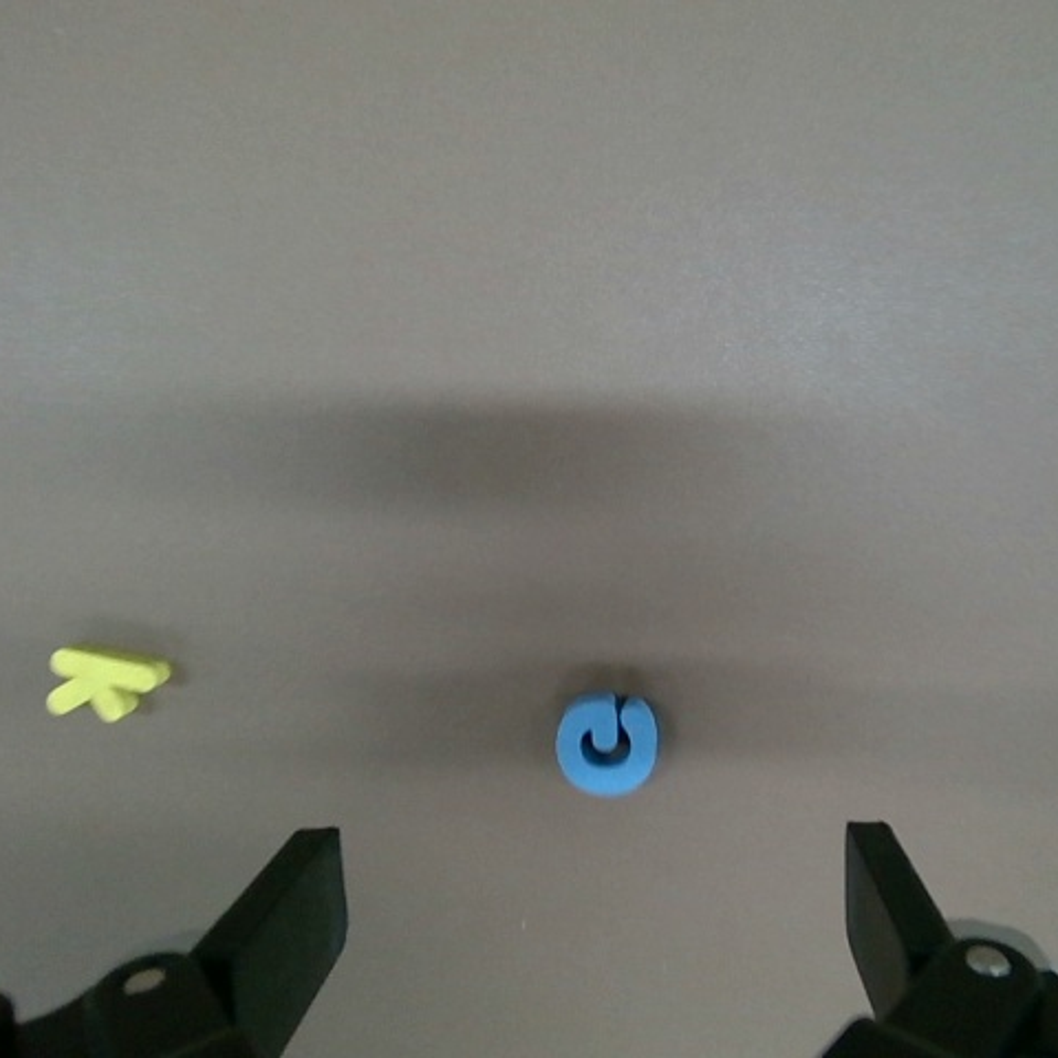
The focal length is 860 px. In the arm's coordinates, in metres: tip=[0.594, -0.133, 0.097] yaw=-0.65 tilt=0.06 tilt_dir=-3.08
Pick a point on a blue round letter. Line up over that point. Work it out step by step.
Blue round letter: at (605, 743)
Where the gripper would land: (627, 671)
Offset right in the image ≈ -0.006 m
Offset up in the image ≈ -0.021 m
Image right, in the arm's axes = (cos(yaw), sin(yaw)) = (cos(-0.65), sin(-0.65)) = (0.796, -0.605)
Image up, in the arm's axes = (-sin(yaw), cos(yaw)) = (0.605, 0.796)
Move = offset right * image right + offset up * image up = -0.006 * (0.796, -0.605) + (-0.021) * (0.605, 0.796) = (-0.017, -0.013) m
New position = tip + move = (0.594, -0.133) + (-0.017, -0.013) = (0.577, -0.146) m
Distance to move = sqrt((-0.017)^2 + (-0.013)^2) = 0.021 m
Lined up already (within 0.02 m)? 0.021 >= 0.02, so no
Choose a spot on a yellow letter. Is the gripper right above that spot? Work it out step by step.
Yellow letter: at (106, 684)
Where the gripper would land: (627, 671)
Offset right in the image ≈ -0.163 m
Offset up in the image ≈ -0.002 m
Image right, in the arm's axes = (cos(yaw), sin(yaw)) = (cos(-0.65), sin(-0.65)) = (0.796, -0.605)
Image up, in the arm's axes = (-sin(yaw), cos(yaw)) = (0.605, 0.796)
Move = offset right * image right + offset up * image up = -0.163 * (0.796, -0.605) + (-0.002) * (0.605, 0.796) = (-0.131, 0.097) m
New position = tip + move = (0.594, -0.133) + (-0.131, 0.097) = (0.463, -0.036) m
Distance to move = sqrt((-0.131)^2 + 0.097^2) = 0.163 m
Lined up (within 0.02 m)? 0.163 >= 0.02, so no
